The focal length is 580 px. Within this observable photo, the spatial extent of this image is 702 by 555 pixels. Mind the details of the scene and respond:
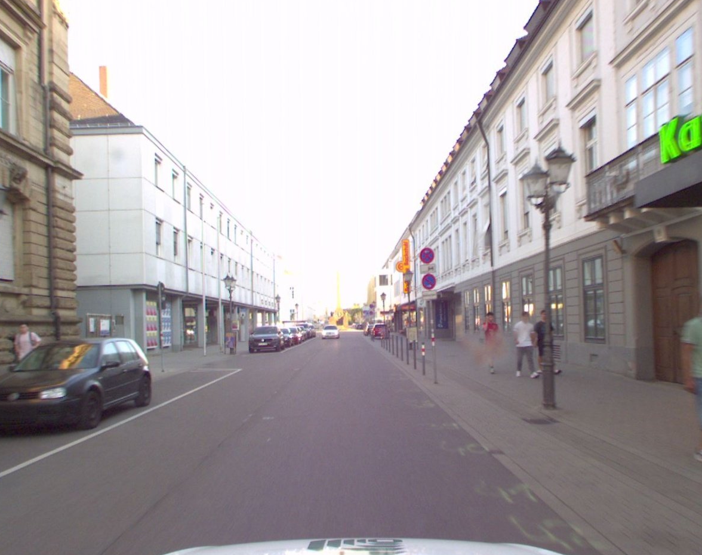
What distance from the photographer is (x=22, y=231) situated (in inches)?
761

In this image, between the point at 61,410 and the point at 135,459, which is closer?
the point at 135,459

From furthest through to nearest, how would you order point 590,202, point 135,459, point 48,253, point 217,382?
point 48,253
point 217,382
point 590,202
point 135,459

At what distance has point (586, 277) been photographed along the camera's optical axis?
57.1ft

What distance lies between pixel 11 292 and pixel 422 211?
36607 millimetres

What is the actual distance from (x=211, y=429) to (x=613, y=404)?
6911mm

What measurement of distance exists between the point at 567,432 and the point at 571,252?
11.3 metres

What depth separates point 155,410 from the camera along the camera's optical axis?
11.0 metres

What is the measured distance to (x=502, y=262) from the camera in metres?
26.2

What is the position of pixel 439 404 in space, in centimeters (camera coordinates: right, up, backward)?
(165, -235, -1061)

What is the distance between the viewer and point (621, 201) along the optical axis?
13.1m

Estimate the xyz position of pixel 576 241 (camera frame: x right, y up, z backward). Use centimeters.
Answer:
(690, 104, -1785)

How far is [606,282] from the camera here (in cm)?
1576

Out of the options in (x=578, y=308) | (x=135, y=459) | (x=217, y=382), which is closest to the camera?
(x=135, y=459)

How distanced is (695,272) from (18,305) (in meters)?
19.3

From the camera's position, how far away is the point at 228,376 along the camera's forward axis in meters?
18.0

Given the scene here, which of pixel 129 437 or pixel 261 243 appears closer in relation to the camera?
pixel 129 437

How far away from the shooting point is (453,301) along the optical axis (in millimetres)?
48566

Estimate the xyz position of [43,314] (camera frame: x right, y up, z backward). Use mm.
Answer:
(-10548, -1299, -19845)

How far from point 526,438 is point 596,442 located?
2.78 ft

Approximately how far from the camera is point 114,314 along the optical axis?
2918 cm

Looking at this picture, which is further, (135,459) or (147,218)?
(147,218)

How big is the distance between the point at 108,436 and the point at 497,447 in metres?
5.51
